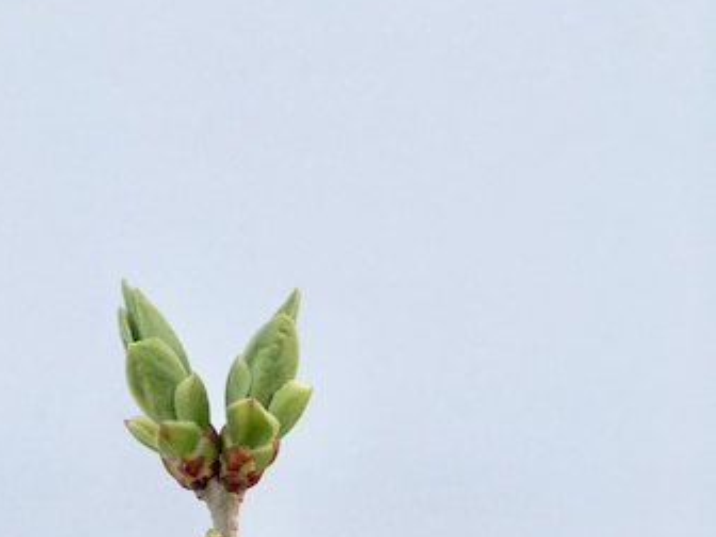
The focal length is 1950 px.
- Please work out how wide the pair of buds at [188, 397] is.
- Something like 2.8cm.
